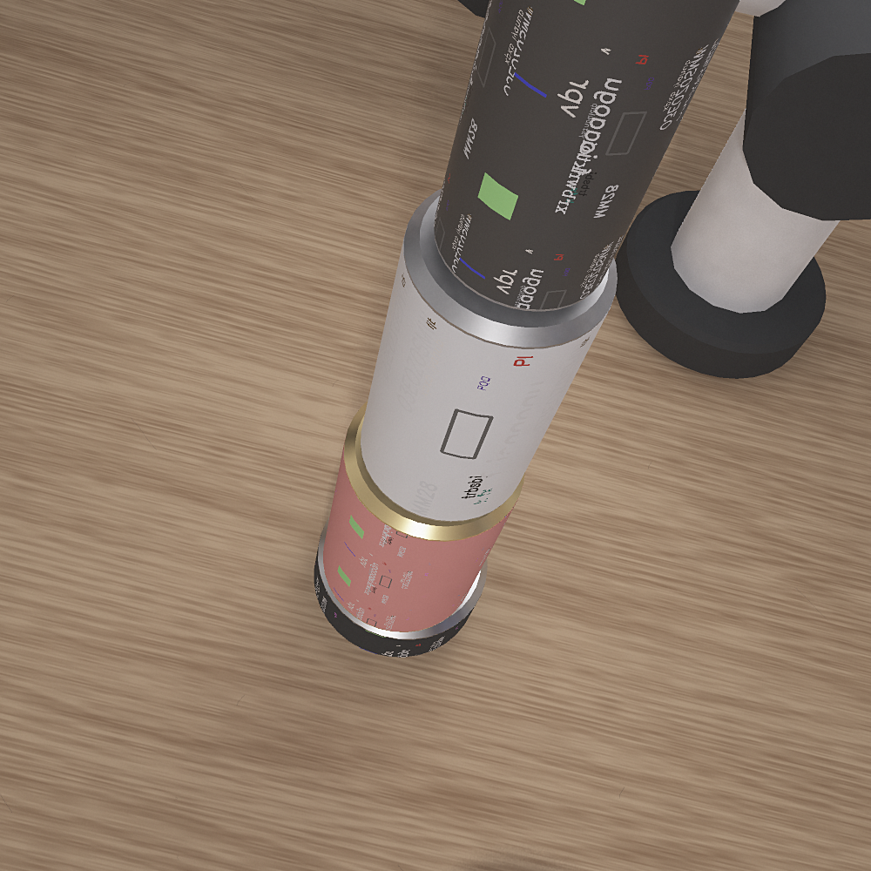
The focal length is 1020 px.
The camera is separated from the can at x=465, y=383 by 30.9cm.
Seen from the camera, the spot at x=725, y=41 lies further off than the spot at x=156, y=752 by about 35.4cm.
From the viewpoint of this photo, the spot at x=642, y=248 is 63.8cm away.
